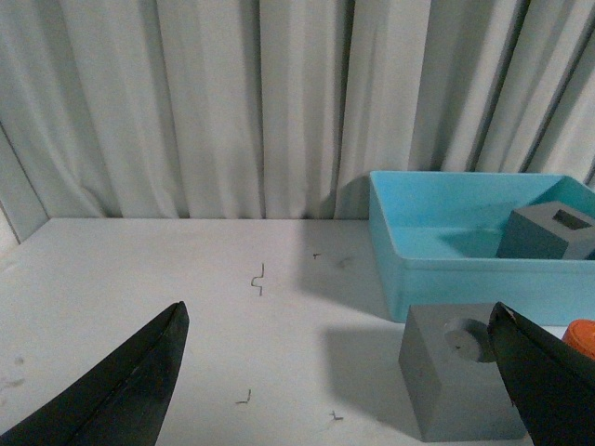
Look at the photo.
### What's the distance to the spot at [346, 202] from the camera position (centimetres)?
Close to 63.0 centimetres.

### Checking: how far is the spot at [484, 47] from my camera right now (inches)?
Somewhere near 19.8 inches.

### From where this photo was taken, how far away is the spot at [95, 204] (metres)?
Approximately 0.651 metres.

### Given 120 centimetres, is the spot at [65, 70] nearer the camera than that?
Yes

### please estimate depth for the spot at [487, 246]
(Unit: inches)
Around 23.1 inches.

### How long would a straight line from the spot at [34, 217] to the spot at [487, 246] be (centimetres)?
75.0 centimetres or so.

